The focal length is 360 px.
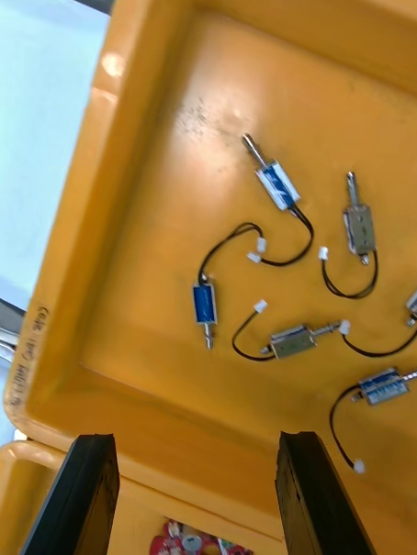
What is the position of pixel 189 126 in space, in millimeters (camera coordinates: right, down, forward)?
(-13, -102, 240)

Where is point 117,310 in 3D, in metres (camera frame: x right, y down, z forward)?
(-0.070, 0.025, 0.276)

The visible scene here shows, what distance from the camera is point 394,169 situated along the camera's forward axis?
0.778 feet

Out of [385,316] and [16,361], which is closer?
[16,361]

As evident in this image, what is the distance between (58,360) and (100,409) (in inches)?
1.84

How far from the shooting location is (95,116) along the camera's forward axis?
17.9 cm

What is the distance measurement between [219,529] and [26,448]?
0.14 m

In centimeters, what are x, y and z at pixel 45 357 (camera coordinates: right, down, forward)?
(-10.3, 5.0, 22.4)

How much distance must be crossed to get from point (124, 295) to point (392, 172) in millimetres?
206

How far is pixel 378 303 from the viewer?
0.26m

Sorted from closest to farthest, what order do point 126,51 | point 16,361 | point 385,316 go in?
point 126,51, point 16,361, point 385,316

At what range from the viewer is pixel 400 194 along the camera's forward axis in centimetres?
24.1

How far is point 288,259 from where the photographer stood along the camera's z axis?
25.7 centimetres

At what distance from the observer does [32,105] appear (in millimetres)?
242

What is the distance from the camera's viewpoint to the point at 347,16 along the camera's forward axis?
17.8 cm

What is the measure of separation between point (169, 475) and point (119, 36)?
9.96 inches

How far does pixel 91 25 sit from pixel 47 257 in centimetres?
15.5

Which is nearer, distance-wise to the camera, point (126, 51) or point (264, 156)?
point (126, 51)

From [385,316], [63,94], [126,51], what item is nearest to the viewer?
[126,51]

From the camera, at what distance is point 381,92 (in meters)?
0.23

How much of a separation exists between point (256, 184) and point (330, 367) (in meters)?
0.15

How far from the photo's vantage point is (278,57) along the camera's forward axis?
22.7 cm

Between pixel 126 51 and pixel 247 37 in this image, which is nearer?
pixel 126 51
